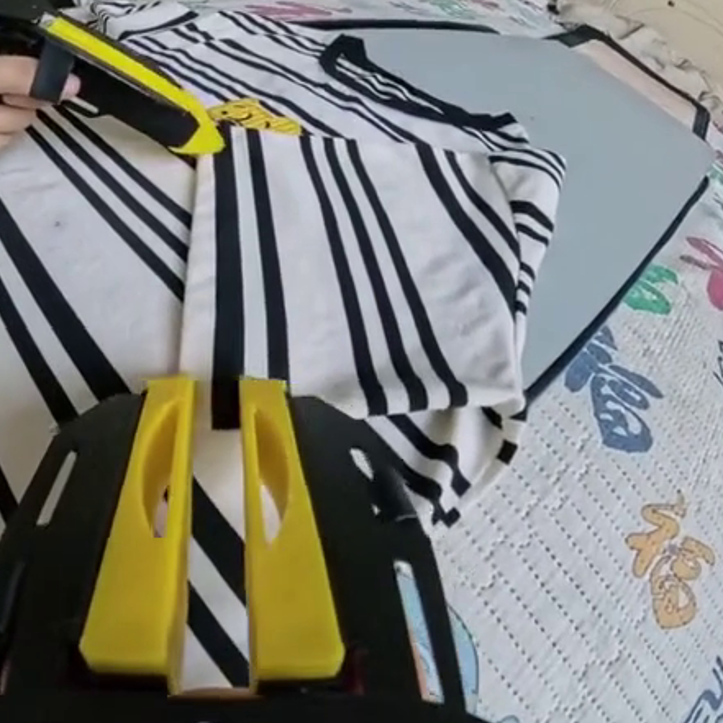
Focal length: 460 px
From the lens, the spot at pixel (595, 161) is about 843 mm away.
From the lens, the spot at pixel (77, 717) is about 74 mm away.
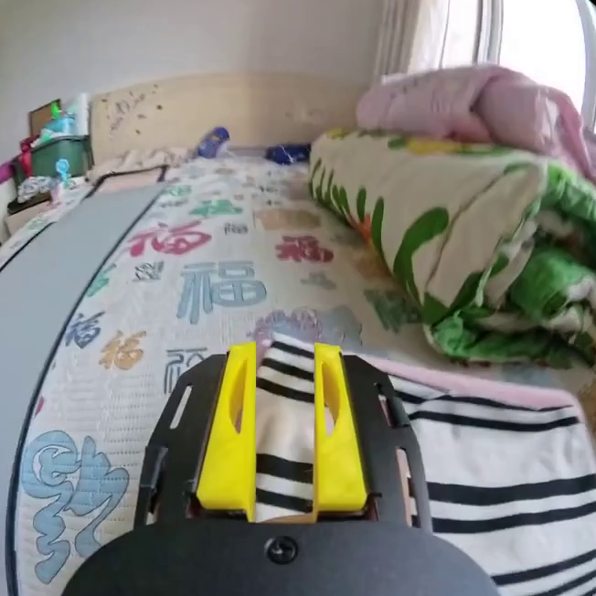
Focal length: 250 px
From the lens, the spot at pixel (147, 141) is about 2719 mm away.
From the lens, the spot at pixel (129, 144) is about 2659 mm away.
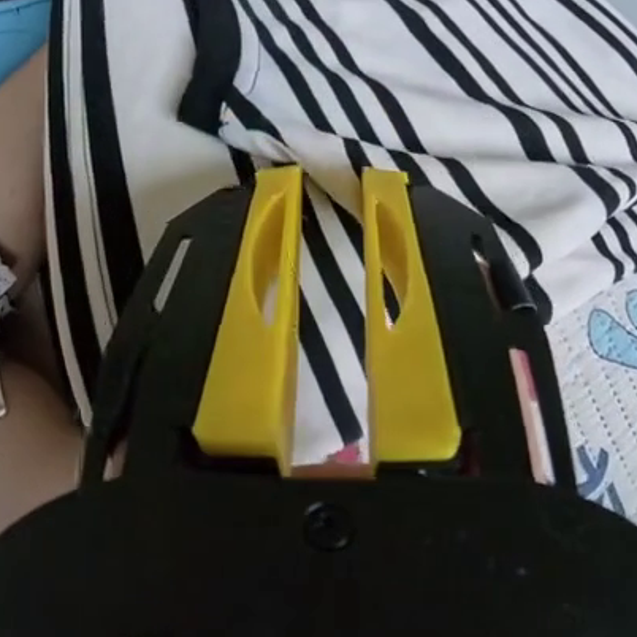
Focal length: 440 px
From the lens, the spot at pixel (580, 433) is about 254 mm away.
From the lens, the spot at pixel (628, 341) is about 272 mm away.
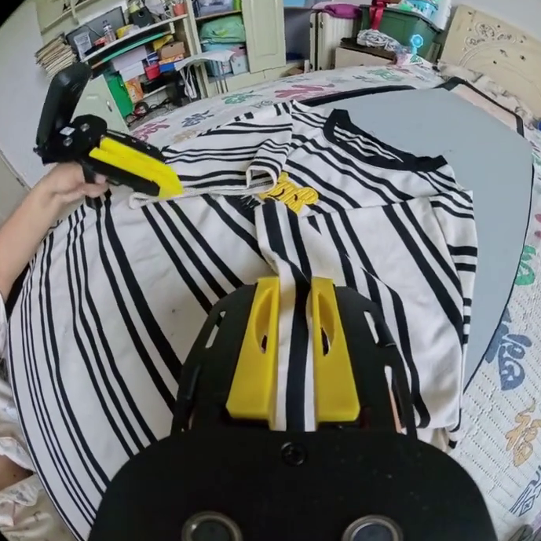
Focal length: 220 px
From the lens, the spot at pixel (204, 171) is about 408 mm away.
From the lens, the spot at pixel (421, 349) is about 220 mm away.
